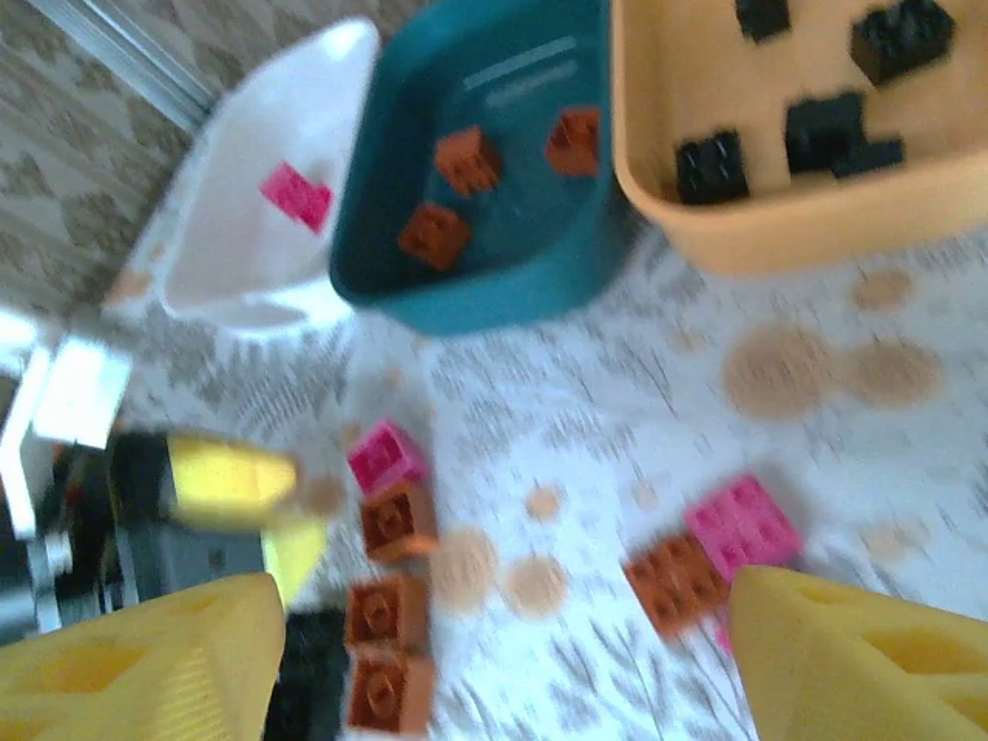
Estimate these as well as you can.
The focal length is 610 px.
If the two vertical halves of the frame changed places, would the part of the orange tray located at <690, 77> be found to the left of the centre line?
yes

To close the horizontal gap between the magenta pink plastic block located at <738, 524> and the gripper by moving only the gripper, should it be shifted left or right?
right

